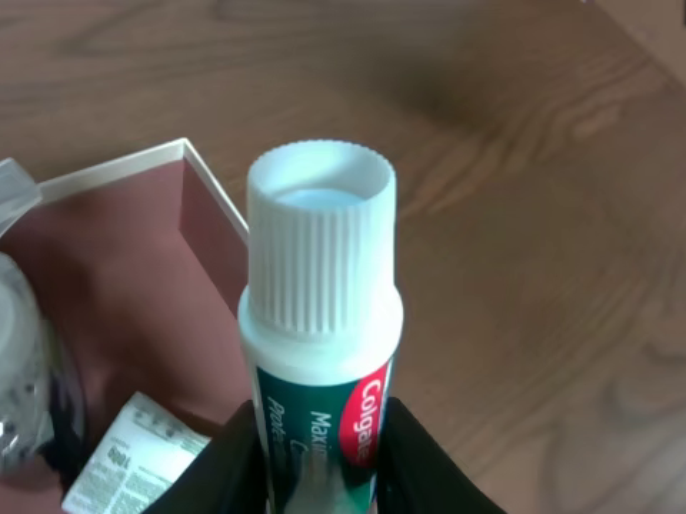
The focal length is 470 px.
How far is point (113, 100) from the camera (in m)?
0.344
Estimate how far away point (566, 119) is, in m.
0.497
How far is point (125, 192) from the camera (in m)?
0.232
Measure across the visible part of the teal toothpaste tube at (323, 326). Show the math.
Real size ≈ 2.3 cm
Endpoints: (240, 326), (400, 326)
Apparent size = 400 - 240 = 160 px
